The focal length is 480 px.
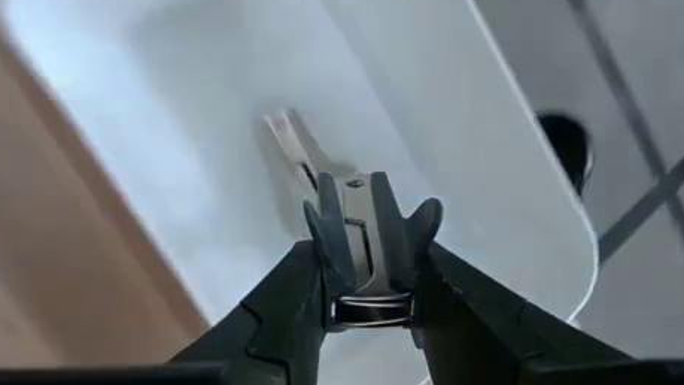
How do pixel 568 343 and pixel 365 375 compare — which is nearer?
pixel 568 343

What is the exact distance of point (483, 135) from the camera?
0.20 meters

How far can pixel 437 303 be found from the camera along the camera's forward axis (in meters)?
0.09

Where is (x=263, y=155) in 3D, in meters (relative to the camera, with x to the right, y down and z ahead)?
(-0.036, -0.017, 0.218)

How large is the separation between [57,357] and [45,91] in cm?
10.4

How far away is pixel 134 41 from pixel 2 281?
10.7 cm

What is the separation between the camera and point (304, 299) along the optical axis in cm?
7.6

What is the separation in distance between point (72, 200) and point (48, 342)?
0.180 feet

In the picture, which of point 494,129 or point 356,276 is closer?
point 356,276

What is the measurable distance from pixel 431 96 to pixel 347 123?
0.143 feet

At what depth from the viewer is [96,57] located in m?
0.19

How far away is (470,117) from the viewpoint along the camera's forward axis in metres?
0.20

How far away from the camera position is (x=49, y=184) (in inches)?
7.30

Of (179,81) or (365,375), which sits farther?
(365,375)

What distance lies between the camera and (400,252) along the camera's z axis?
0.10 m

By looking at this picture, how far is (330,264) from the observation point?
9.5cm

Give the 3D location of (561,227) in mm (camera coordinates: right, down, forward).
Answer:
(87, 14, 194)

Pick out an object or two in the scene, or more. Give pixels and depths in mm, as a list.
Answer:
- white bin [468,149]: 212 mm
- small metal staple remover [356,245]: 102 mm
